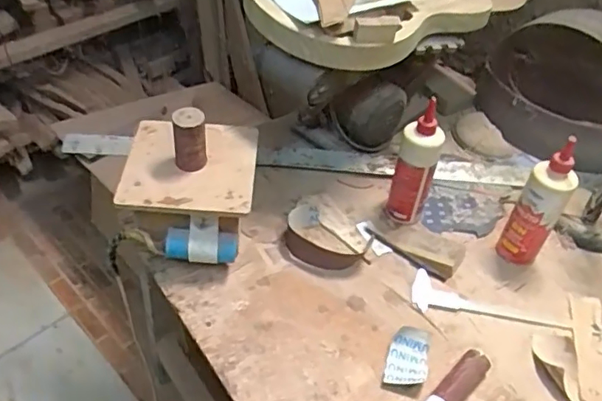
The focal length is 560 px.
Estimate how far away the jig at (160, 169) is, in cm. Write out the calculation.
Edge pixels: (124, 167), (255, 167)
Actual size: about 20.5 cm
Apparent size = 255 - 124 = 131 px
Depth = focal length * actual size / apparent size = 560 * 20.5 / 131 = 87.6 cm
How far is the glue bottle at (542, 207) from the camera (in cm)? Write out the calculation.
Edge pixels: (576, 138), (504, 259)
Actual size: about 22.7 cm
Apparent size = sqrt((576 - 504)^2 + (259 - 138)^2) = 141 px
Depth = focal length * actual size / apparent size = 560 * 22.7 / 141 = 90.2 cm
